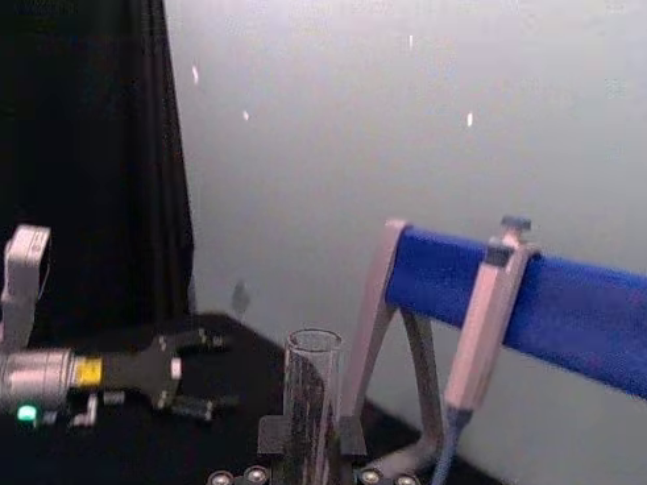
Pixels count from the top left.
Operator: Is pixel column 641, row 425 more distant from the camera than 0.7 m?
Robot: No
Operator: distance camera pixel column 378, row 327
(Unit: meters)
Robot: 0.470 m
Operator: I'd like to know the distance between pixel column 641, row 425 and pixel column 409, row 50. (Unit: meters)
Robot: 0.414 m
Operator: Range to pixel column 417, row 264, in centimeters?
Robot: 44.6 cm
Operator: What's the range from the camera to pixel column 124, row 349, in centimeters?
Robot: 83.7 cm
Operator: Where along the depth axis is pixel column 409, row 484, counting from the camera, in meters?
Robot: 0.134 m
